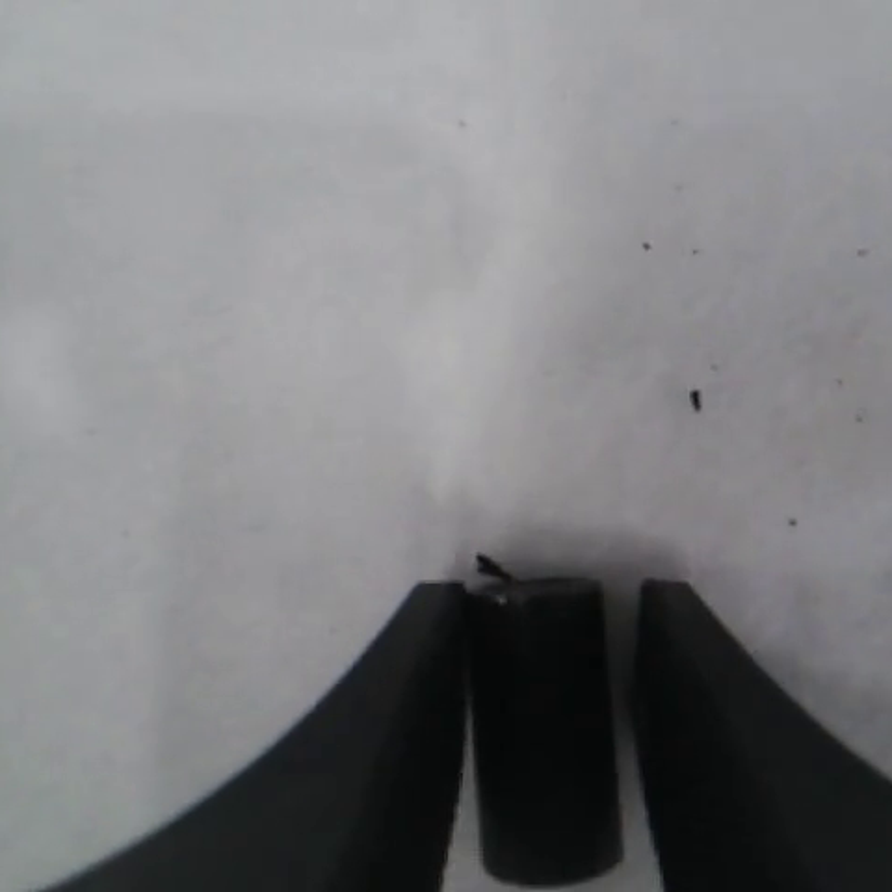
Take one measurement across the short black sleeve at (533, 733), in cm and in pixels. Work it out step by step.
True span ≈ 1.7 cm
Opposite edges: (474, 738), (613, 727)
Span in pixels = √((613 - 474)² + (738 - 727)²) = 139 px
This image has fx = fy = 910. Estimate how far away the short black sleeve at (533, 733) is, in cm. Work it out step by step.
Distance from the camera = focal length · true span / span in pixels = 910 · 1.7 / 139 = 11.1 cm
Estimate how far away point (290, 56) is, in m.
0.136
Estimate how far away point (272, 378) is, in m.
0.133
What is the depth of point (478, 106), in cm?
13.2
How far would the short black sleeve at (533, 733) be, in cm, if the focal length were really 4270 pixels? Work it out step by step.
Distance from the camera = focal length · true span / span in pixels = 4270 · 1.7 / 139 = 52.2 cm
